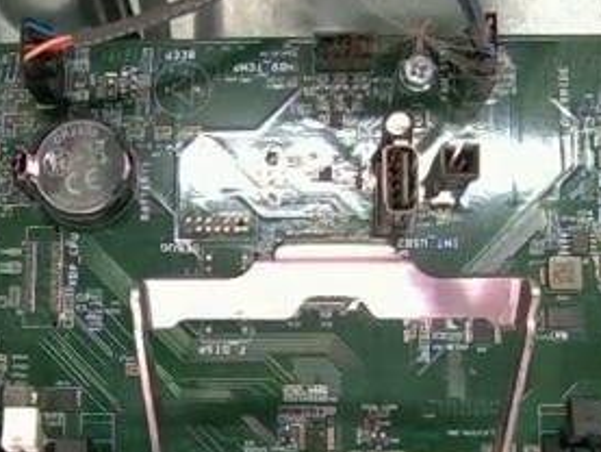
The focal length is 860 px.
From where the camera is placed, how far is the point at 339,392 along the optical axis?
173 millimetres

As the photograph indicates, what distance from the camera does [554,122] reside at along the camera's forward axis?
0.187 metres

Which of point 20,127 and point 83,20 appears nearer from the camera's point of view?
point 20,127

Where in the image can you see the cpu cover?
(333,270)

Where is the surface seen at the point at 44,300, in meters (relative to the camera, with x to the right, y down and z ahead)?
(-0.054, 0.016, 0.177)

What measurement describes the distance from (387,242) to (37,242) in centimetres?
7.3

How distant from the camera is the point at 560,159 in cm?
18.6

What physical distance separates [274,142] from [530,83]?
56mm

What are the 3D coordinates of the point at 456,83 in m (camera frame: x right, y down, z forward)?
(0.033, -0.029, 0.188)

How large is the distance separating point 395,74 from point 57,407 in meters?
0.100

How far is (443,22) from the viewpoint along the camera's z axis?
0.676 feet

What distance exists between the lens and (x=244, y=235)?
0.593 feet

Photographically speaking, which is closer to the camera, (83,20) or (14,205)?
(14,205)

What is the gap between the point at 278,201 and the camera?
18.3cm

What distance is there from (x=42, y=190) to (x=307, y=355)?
0.210 ft

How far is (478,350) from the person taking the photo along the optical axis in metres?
0.175

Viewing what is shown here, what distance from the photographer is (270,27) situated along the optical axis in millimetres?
205
